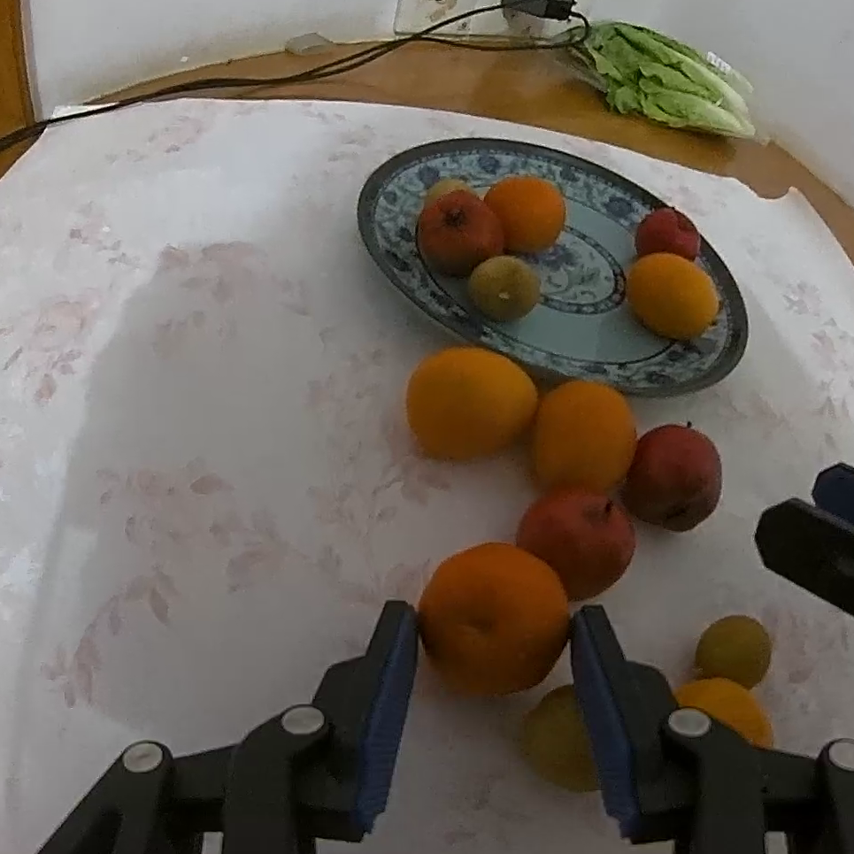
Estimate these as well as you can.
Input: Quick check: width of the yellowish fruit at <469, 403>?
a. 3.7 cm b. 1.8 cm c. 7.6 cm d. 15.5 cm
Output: a.
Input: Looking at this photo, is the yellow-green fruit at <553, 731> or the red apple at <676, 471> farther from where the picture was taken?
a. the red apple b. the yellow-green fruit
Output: a.
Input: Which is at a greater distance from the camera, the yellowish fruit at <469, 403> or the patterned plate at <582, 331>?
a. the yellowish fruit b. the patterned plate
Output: b.
